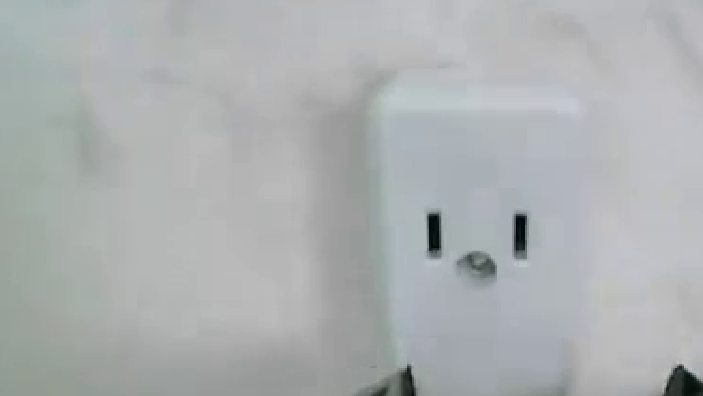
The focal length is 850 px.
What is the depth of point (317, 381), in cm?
15.2
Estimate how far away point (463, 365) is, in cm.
14.7
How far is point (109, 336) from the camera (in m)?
0.149
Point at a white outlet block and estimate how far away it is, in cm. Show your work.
Position in the image: (477, 162)
Edge pixels: (383, 258), (582, 258)
Size in pixels = 582 − 383 = 199 px
Real size ≈ 3.3 cm
Depth = focal length × real size / size in pixels = 850 × 3.3 / 199 = 14.1 cm
